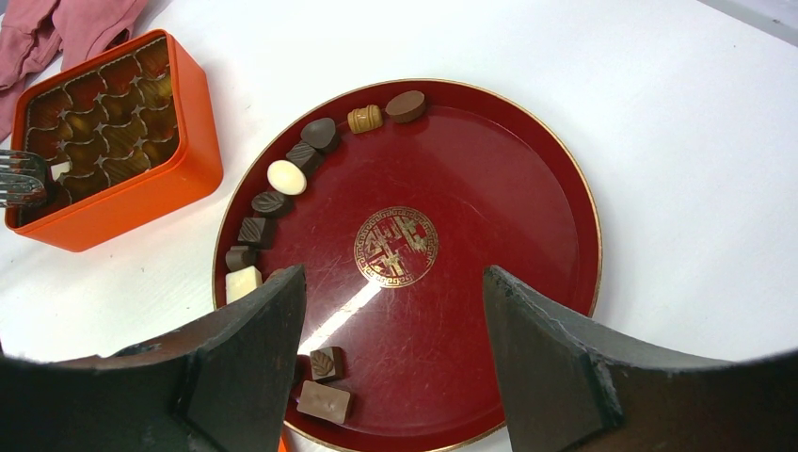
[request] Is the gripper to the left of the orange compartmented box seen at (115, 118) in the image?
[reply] Nope.
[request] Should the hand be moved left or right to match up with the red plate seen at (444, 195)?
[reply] Right.
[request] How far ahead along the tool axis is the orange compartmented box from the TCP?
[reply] 27.1cm.
